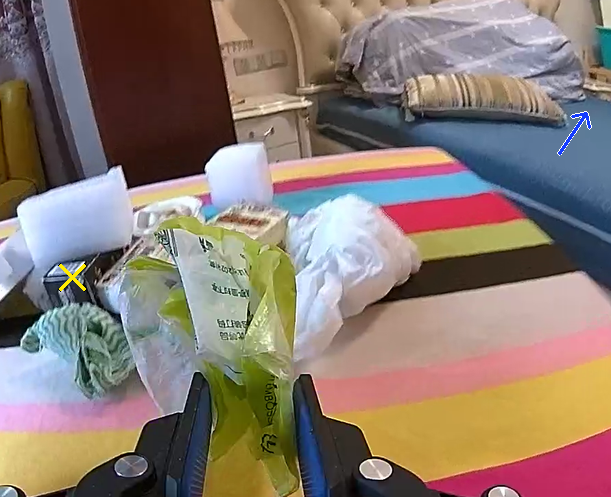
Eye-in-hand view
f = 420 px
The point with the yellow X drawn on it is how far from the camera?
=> Somewhere near 10.6 inches.
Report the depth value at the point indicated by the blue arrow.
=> The camera is 56.8 inches from the point indicated by the blue arrow.
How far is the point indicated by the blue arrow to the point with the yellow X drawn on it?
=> They're about 75.0 inches apart.
